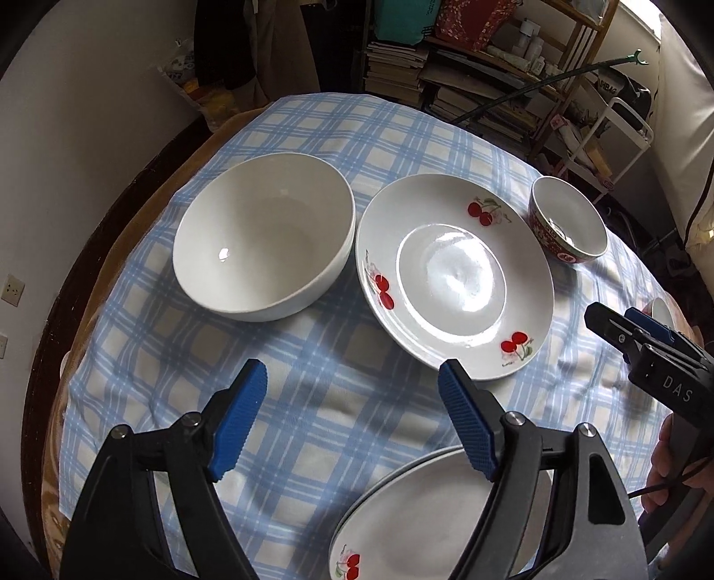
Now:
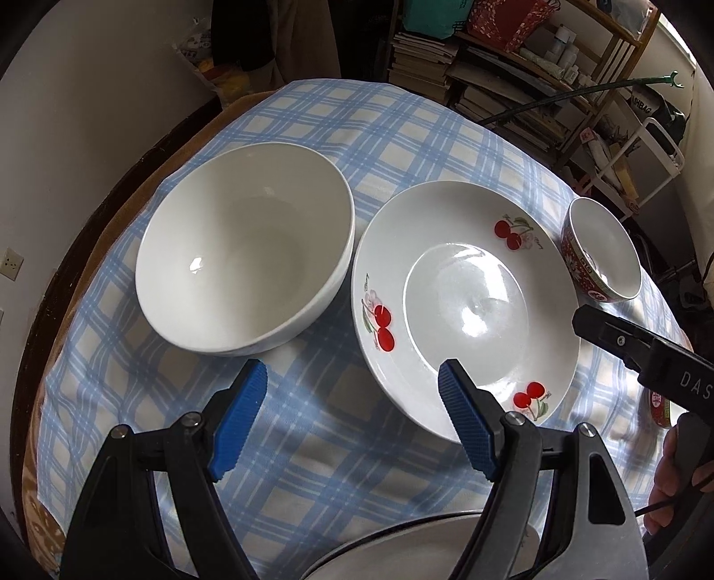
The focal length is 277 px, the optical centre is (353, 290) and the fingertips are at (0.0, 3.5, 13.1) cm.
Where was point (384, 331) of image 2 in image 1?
[385, 294]
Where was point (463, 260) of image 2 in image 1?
[444, 237]
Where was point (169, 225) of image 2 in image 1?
[198, 224]
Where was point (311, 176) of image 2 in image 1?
[315, 178]
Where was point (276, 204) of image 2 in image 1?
[287, 202]
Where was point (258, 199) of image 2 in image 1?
[272, 199]
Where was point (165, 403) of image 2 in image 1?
[200, 379]
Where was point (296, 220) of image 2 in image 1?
[306, 214]
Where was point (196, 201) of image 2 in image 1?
[219, 204]
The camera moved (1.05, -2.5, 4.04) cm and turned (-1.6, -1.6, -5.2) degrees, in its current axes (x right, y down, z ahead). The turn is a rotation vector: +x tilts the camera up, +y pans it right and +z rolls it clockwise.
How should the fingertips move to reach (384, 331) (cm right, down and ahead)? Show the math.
Same point in image 1: (385, 294)
Lens distortion: small
With the camera's turn undone = (385, 294) rotated by (1.6, 1.6, 5.2) degrees = (393, 290)
Disparity in y = 290 - 331 = -41 px
Pixels from centre = 290 - 290 = 0 px
Depth = (focal length × move down - pixels from centre × move ahead) / disparity = (277 × (-2.5) - 0 × 4.04) / (-41) = (-692.5 - 0) / (-41) = -692.5 / (-41) = 16.9 cm
Right of the camera = (x - centre x) × depth / focal length = (384 - 353) × 16.9 / 277 = 1.9 cm
Down from the camera = (y - centre y) × depth / focal length = (331 - 290) × 16.9 / 277 = 2.5 cm
Offset = (right, down, depth) - fingertips = (1.9, 2.5, 16.9) - (0.0, 3.5, 13.1) = (1.9, -1.0, 3.8) cm
Between the fingers? no
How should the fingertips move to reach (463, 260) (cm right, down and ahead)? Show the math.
Same point in image 1: (444, 237)
Lens distortion: small
With the camera's turn undone = (444, 237) rotated by (1.6, 1.6, 5.2) degrees = (458, 237)
Disparity in y = 237 - 260 = -23 px
Pixels from centre = 237 - 290 = -53 px
Depth = (focal length × move down - pixels from centre × move ahead) / disparity = (277 × (-2.5) - (-53) × 4.04) / (-23) = (-692.5 - (-214.12)) / (-23) = -478.38 / (-23) = 20.8 cm
Right of the camera ≈ 8.8 cm
Down from the camera ≈ -2.4 cm
Offset = (right, down, depth) - fingertips = (8.8, -2.4, 20.8) - (0.0, 3.5, 13.1) = (8.8, -5.9, 7.7) cm
Between the fingers? no
